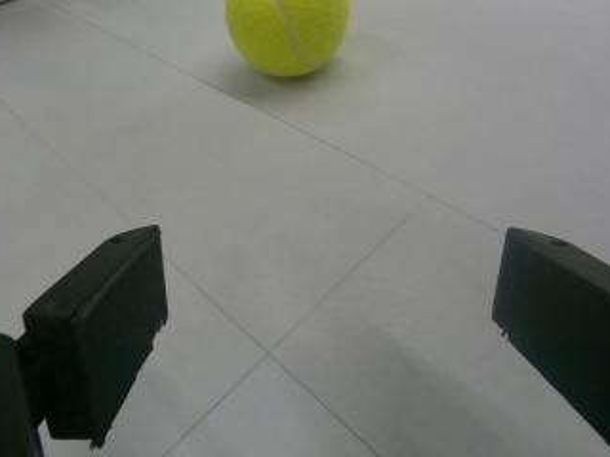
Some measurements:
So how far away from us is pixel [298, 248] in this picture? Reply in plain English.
About 16.2 cm from the camera.
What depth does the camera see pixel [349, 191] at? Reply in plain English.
18.0 cm.
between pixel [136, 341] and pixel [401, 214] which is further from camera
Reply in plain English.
That's pixel [401, 214].
